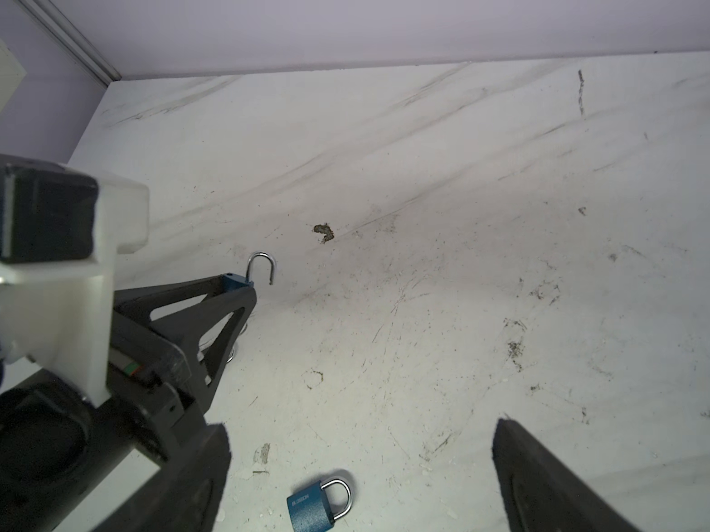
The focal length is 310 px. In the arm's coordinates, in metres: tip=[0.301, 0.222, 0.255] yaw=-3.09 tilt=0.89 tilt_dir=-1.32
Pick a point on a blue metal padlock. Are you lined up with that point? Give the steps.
Blue metal padlock: at (313, 518)
Going straight down, the gripper lands at: (411, 412)
Offset right in the picture ≈ -0.095 m
Offset up in the picture ≈ -0.083 m
Picture right, in the arm's axes = (cos(yaw), sin(yaw)) = (cos(-3.09), sin(-3.09)) = (-0.999, -0.052)
Picture up, in the arm's axes = (-sin(yaw), cos(yaw)) = (0.052, -0.999)
Move = offset right * picture right + offset up * picture up = -0.095 * (-0.999, -0.052) + (-0.083) * (0.052, -0.999) = (0.091, 0.088) m
Goal = tip + move = (0.301, 0.222) + (0.091, 0.088) = (0.392, 0.310) m
Length of the move = sqrt(0.091^2 + 0.088^2) = 0.127 m
Lined up (within 0.02 m)? 0.127 >= 0.02, so no
